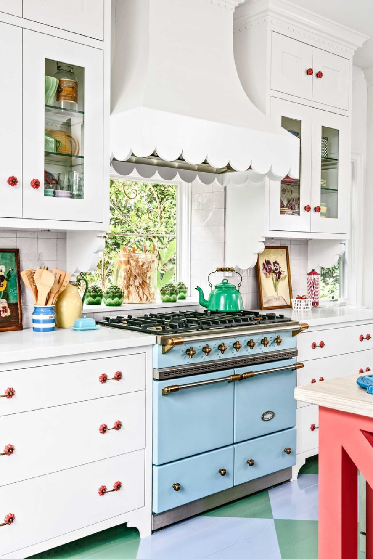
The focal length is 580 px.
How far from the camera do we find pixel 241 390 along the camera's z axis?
119 inches

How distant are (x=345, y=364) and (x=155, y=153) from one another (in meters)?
1.83

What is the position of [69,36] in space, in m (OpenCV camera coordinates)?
(-0.52, -1.09, 2.58)

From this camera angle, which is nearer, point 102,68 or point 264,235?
point 102,68

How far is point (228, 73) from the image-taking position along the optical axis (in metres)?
3.20

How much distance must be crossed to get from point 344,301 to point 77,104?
2.93 m

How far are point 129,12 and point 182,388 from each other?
6.33ft

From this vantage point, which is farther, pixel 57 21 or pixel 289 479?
pixel 289 479

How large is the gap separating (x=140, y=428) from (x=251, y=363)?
29.1 inches

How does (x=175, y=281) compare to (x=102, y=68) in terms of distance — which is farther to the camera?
(x=175, y=281)

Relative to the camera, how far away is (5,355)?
2.15m

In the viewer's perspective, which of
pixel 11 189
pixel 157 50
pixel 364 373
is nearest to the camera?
pixel 364 373

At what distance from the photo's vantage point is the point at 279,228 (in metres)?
3.59

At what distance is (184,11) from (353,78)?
206 cm

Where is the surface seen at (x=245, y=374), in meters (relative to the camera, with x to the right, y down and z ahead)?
(0.31, 0.50, 3.00)

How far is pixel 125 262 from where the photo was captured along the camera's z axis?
347 centimetres

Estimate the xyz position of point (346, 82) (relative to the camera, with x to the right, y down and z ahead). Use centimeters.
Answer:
(110, -136, 396)

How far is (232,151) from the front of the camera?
9.68ft

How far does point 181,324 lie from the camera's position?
2852mm

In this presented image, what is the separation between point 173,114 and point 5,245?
1.02 metres

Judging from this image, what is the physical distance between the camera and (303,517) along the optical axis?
9.40ft

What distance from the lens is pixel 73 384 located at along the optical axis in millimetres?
2377

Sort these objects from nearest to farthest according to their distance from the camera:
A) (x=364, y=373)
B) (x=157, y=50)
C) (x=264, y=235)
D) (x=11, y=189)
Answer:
(x=364, y=373) < (x=11, y=189) < (x=157, y=50) < (x=264, y=235)
